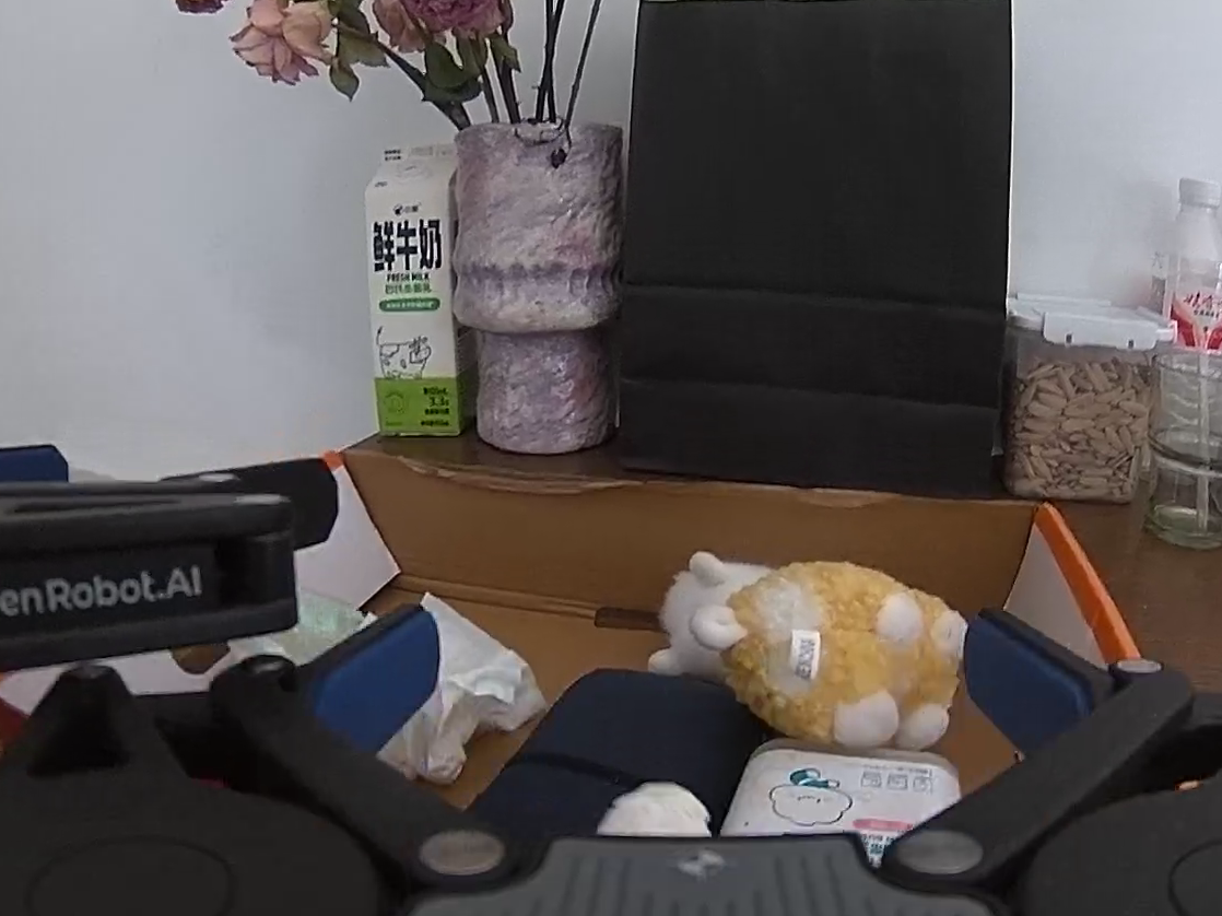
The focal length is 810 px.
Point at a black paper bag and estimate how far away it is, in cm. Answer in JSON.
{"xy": [821, 156], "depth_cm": 49.5}
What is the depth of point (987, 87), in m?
0.444
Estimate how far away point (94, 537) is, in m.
0.079
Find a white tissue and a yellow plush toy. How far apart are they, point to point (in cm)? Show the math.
White tissue: at (486, 684), depth ≈ 25.8 cm
Yellow plush toy: at (845, 655), depth ≈ 21.2 cm
Offset across the image ≈ 11.5 cm
Depth offset = 25.8 - 21.2 = 4.6 cm
Distance = sqrt(offset across the image^2 + depth offset^2) = sqrt(11.5^2 + 4.6^2) = 12.4 cm
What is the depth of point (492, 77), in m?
0.522
